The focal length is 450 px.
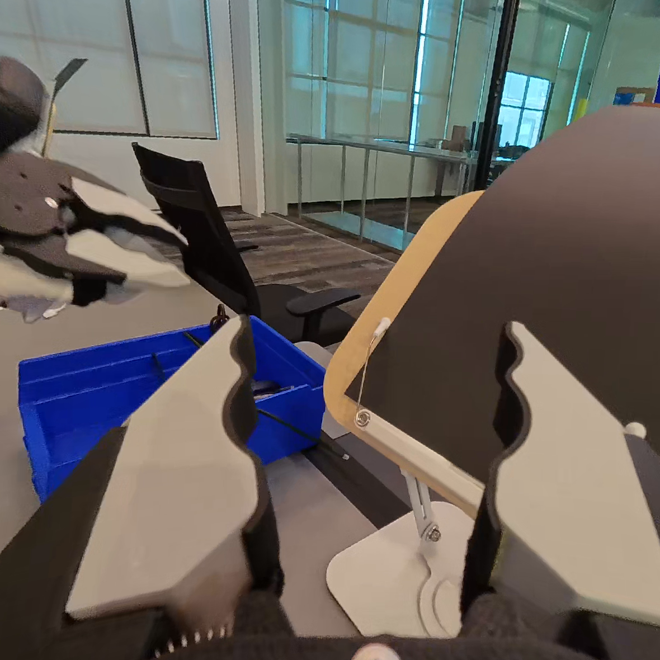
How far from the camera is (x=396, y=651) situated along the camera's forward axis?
1.90 inches

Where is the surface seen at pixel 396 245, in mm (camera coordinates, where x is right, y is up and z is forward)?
(664, 782, 4341)

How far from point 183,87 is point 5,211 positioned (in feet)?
17.363

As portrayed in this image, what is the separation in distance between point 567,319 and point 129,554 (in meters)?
0.298

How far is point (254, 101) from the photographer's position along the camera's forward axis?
195.19 inches

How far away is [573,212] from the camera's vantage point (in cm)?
34.0

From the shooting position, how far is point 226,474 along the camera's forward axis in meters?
0.079

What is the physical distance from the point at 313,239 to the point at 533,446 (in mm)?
4585

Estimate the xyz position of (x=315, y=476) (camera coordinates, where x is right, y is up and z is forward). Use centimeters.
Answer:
(-1.5, -17.2, 51.6)

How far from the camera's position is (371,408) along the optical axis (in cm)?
33.6

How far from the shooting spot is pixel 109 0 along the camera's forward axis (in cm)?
440.0

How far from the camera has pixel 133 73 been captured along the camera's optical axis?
4655mm

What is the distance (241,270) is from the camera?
126.1cm

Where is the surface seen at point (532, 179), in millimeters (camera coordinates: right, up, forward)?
(174, 126, 378)

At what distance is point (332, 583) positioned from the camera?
38.4 centimetres

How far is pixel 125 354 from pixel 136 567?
0.577 meters

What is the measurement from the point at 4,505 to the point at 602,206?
2.015 ft

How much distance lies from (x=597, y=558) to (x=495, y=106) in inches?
71.39
